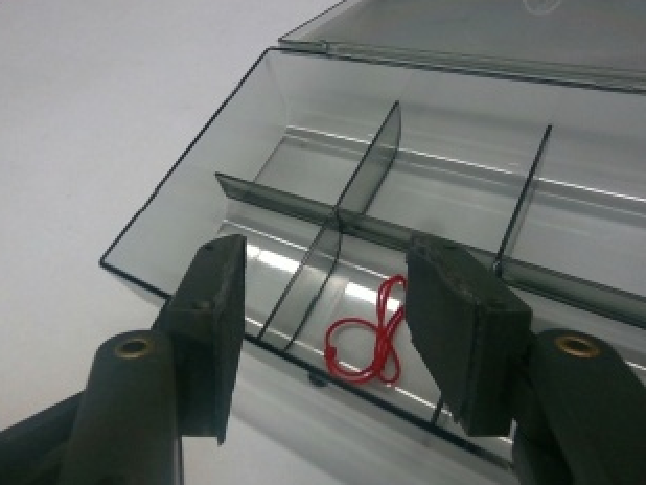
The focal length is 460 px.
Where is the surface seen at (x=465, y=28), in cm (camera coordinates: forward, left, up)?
(25.1, -7.6, 11.6)

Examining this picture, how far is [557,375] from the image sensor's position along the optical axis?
64 mm

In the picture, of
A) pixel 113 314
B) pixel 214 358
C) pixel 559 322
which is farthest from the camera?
pixel 113 314

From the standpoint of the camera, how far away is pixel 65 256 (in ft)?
0.737

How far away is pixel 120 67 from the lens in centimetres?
31.4

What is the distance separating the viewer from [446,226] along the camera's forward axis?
183mm

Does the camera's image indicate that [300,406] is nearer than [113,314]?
Yes

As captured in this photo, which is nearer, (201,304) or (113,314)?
(201,304)

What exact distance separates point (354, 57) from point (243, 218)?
0.275 ft

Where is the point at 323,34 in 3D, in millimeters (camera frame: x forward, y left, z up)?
(258, 0, 118)

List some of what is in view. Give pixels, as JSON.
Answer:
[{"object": "red string", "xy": [366, 343]}]

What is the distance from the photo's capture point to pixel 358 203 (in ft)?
0.609

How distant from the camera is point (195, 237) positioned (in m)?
0.195

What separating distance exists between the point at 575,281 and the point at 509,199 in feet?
0.169

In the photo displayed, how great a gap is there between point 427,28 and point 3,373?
276mm

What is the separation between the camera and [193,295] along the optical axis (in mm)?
75

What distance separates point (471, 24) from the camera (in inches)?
9.97

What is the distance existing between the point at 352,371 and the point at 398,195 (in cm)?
7.8
